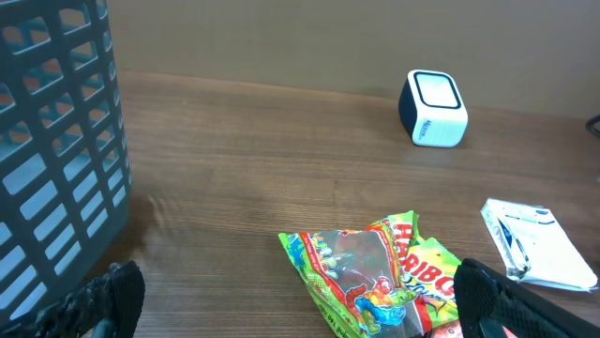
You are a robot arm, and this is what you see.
Input: Before I do anything, I need to know how wide the white barcode scanner is.
Output: about 11.1cm
Input: Guess how far the white barcode scanner is from the lens.
Output: about 48.5cm
